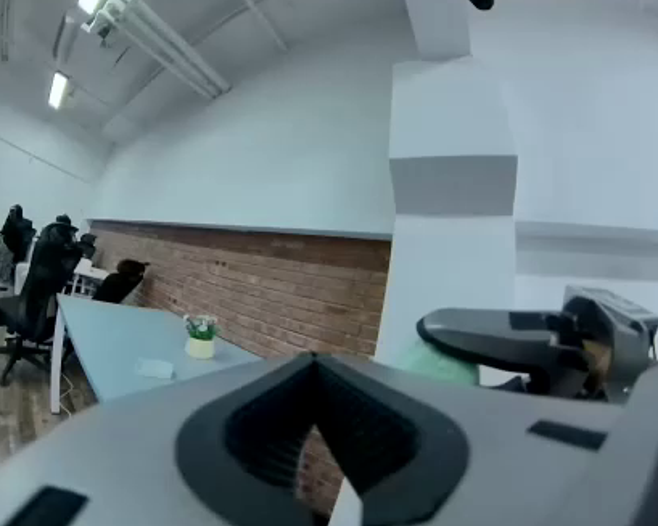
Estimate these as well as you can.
**The green soap at (449, 364) is how far from the camera?
Options: 129mm | 40mm | 72mm**
129mm

**How far back is the spot at pixel (158, 163) relative to the spot at pixel (372, 327), as seen by the camera?
Options: 1071mm | 1976mm**
1071mm

**Who is nearer to the camera, the spot at pixel (100, 184) or the spot at pixel (238, 354)?
Options: the spot at pixel (238, 354) | the spot at pixel (100, 184)**
the spot at pixel (238, 354)

**Do you think the spot at pixel (518, 343) or the spot at pixel (374, 111) is closer to the camera?
Options: the spot at pixel (374, 111) | the spot at pixel (518, 343)**
the spot at pixel (518, 343)

**Where along the depth axis is the spot at pixel (388, 31), counting from the camera?
Options: 1161mm | 2401mm | 562mm | 4963mm**
1161mm

**Give the 3D distance separating the spot at pixel (388, 31) and the green soap at (449, 364).
Options: 1211mm | 3007mm | 1908mm | 4740mm**
1908mm

